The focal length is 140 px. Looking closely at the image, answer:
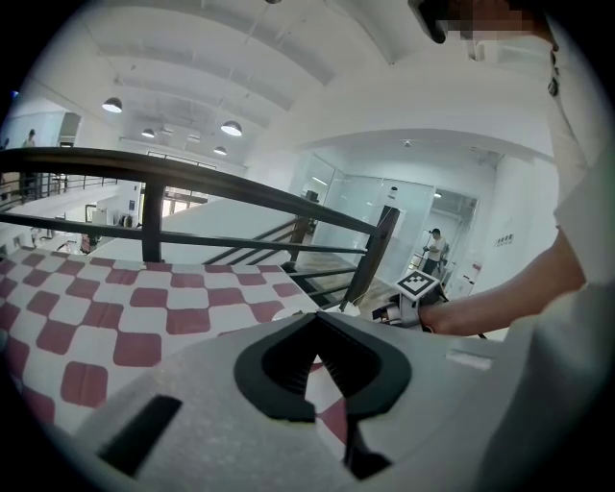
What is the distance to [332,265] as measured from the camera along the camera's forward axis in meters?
3.372

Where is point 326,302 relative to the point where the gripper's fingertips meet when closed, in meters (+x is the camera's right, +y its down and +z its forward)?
(0.173, 0.679, 1.661)

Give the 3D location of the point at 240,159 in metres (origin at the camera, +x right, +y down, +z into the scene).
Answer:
(-2.987, -3.597, 5.245)

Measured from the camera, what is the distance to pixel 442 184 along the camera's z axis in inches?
93.53

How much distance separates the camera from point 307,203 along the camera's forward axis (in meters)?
0.673

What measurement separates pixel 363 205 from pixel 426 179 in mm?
1699

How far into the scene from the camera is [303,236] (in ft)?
8.727

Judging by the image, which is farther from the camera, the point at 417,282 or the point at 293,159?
the point at 293,159

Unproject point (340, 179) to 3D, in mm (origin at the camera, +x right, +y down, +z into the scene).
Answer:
(895, -2050, 4290)

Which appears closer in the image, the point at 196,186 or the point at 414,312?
the point at 414,312

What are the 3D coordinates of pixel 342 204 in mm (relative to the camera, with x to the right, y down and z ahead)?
(938, -1244, 4333)

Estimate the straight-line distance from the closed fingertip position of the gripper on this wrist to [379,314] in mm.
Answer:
202

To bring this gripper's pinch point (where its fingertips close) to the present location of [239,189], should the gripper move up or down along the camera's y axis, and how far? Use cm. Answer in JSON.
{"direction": "up", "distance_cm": 24.3}

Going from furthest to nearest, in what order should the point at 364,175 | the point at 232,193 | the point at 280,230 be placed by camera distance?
the point at 364,175 > the point at 280,230 > the point at 232,193

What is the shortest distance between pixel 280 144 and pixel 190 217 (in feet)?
9.716

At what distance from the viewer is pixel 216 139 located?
171.08 inches

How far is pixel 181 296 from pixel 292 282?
0.338 m

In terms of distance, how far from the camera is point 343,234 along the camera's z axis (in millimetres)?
4079

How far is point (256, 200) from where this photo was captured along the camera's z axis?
1.676 feet

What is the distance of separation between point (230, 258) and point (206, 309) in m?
1.947

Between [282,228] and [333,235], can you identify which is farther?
[333,235]

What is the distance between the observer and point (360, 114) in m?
1.624

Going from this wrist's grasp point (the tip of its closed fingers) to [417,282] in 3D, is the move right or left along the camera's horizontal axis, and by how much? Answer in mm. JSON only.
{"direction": "right", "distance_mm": 195}

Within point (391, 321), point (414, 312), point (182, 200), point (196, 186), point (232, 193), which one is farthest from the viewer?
point (182, 200)

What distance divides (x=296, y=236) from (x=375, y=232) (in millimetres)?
1595

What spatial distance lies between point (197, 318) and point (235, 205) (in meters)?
1.889

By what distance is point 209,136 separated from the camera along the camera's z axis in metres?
4.124
